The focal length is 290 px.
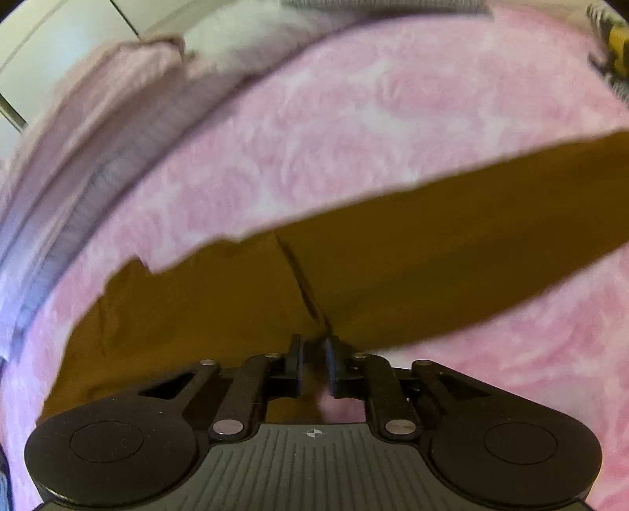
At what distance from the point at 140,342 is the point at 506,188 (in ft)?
1.175

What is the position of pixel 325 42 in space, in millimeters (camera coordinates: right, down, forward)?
(32, -435, 424)

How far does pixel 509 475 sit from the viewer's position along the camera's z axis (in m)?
0.036

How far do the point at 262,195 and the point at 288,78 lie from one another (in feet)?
0.845

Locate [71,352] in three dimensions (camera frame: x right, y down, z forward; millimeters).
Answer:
(-351, 115, 319)

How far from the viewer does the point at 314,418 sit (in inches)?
5.96

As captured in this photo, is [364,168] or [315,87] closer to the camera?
[364,168]

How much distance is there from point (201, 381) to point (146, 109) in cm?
46.3

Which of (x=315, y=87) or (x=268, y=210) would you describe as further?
(x=315, y=87)

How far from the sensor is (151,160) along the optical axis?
419 millimetres

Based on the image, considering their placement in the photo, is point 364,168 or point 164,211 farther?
point 164,211

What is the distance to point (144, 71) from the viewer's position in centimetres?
30.1

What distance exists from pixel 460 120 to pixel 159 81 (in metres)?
0.421

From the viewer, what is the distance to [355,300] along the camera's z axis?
0.199m

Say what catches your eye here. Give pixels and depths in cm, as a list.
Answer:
- blanket (354, 118): 28.9 cm
- brown garment (393, 256): 20.1 cm

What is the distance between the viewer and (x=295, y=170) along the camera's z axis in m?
0.286

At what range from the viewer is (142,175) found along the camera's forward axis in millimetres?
427

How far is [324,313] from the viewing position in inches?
7.79
